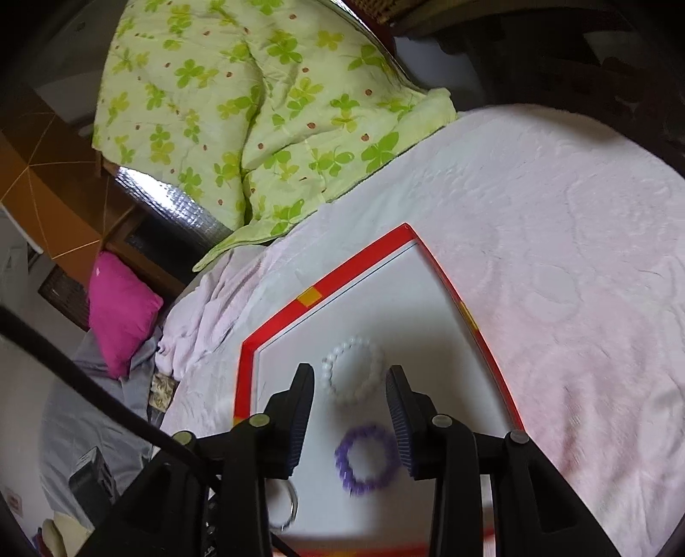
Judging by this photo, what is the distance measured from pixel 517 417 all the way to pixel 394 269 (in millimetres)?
186

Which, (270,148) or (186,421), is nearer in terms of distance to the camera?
(186,421)

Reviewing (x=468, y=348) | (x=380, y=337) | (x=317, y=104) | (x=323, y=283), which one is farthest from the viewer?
(x=317, y=104)

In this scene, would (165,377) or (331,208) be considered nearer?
(331,208)

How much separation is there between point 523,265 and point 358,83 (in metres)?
0.623

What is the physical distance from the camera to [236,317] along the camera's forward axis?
0.521m

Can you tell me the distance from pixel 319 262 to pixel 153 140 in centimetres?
78.5

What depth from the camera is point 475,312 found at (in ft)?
0.632

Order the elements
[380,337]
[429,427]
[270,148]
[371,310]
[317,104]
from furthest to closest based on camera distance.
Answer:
1. [270,148]
2. [317,104]
3. [371,310]
4. [380,337]
5. [429,427]

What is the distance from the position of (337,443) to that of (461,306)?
14.8cm

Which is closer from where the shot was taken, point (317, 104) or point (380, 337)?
point (380, 337)

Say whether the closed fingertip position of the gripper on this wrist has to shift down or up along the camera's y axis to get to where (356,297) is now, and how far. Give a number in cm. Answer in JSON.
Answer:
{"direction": "up", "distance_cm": 4.1}

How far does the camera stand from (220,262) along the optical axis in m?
0.553

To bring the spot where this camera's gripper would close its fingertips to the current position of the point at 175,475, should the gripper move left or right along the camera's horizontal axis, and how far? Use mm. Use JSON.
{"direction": "left", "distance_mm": 48}

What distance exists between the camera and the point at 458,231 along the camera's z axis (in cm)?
24.7

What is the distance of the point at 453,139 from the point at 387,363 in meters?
0.380

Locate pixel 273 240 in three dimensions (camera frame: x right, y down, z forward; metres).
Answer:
(-0.176, -0.147, 0.600)

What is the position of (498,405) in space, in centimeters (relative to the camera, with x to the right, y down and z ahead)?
(9.9, 6.7, 14.1)

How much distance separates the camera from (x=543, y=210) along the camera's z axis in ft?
0.621

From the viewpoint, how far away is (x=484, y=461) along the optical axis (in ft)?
0.209

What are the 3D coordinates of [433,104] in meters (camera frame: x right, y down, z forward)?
(0.170, -0.390, 0.392)

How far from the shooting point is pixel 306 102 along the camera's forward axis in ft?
1.783

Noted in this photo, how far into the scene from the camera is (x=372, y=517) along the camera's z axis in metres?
0.145

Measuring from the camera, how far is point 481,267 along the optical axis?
0.210 metres

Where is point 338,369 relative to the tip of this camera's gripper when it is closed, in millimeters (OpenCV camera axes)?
(-9, 27, 111)

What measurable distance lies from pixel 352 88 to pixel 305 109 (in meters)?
0.134

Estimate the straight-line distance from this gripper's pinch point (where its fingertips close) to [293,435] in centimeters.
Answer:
5.7
